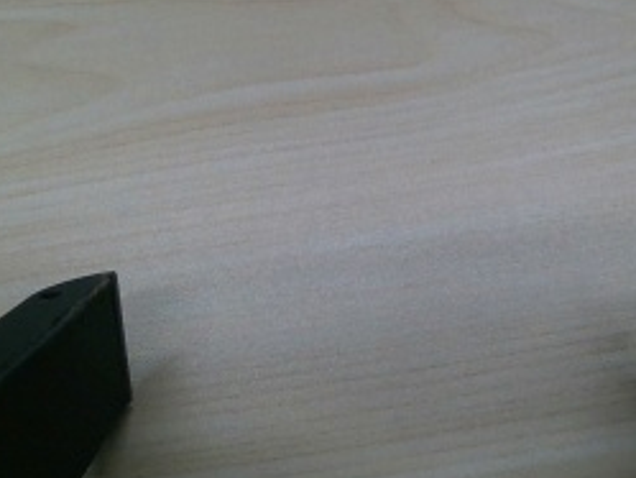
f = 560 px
Using depth, how far is the point at x=583, y=80 from the point at x=266, y=136? A rough figure will do. Write numbers in words.
seventy-eight millimetres
What distance is the point at x=583, y=80 from the camera at? A rough figure will do. Write numbers in words.
one hundred thirty-four millimetres
Depth ordering question: the point at x=131, y=244 in front of the point at x=49, y=420 relative to the camera? Write 1 for yes and 0 for no.
0
Depth reading at the point at x=443, y=453? A rough figure will do. Write numbers in words.
ninety-eight millimetres
